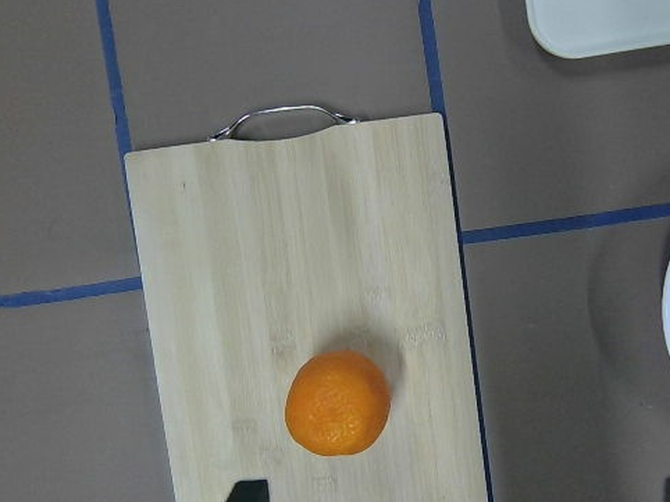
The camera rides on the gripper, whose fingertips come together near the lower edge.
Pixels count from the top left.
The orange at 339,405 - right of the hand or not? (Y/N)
N
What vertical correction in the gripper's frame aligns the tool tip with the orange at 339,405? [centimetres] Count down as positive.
6.3
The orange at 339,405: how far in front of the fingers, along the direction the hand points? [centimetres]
25.3
